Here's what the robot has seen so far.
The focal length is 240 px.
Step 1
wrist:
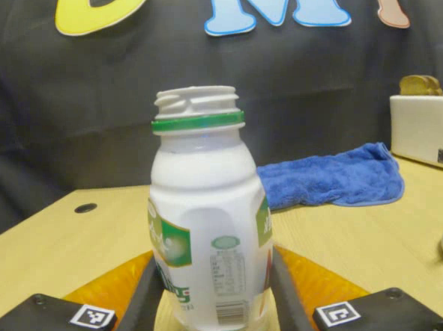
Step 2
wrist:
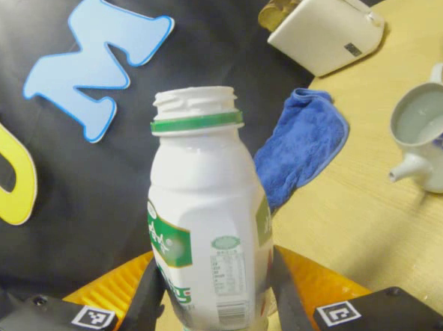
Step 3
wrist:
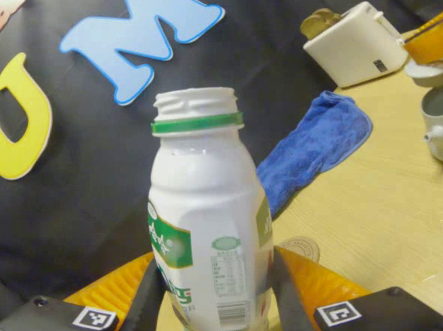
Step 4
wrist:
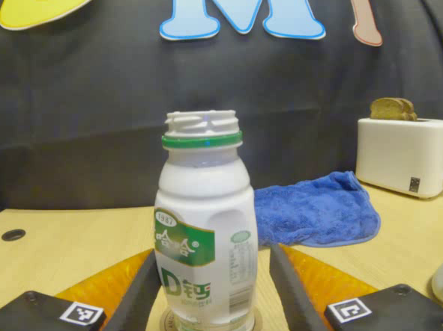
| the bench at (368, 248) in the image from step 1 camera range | 23 centimeters |
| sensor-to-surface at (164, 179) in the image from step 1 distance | 9 centimeters |
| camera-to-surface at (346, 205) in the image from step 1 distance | 34 centimeters |
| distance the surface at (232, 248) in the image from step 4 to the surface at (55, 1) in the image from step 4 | 61 centimeters |
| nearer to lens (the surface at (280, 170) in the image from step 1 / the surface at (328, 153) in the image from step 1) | the surface at (280, 170) in the image from step 1 |
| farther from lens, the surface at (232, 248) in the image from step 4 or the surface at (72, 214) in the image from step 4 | the surface at (72, 214) in the image from step 4 |
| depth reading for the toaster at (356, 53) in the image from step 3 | 41 centimeters |
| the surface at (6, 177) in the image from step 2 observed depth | 49 centimeters |
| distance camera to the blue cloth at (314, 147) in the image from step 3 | 42 centimeters |
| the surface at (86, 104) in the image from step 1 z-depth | 51 centimeters |
